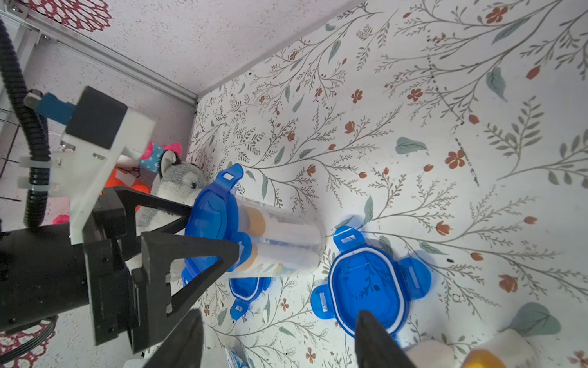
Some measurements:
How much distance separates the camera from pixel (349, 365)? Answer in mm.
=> Around 277 millimeters.
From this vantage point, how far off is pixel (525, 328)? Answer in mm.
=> About 199 millimeters.
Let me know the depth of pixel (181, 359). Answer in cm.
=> Estimated at 7.4 centimeters.
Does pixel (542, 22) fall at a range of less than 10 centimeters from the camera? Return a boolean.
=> false
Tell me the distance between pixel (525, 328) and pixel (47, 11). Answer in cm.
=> I get 87.2 centimeters.
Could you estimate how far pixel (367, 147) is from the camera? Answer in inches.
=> Depth: 12.5 inches.
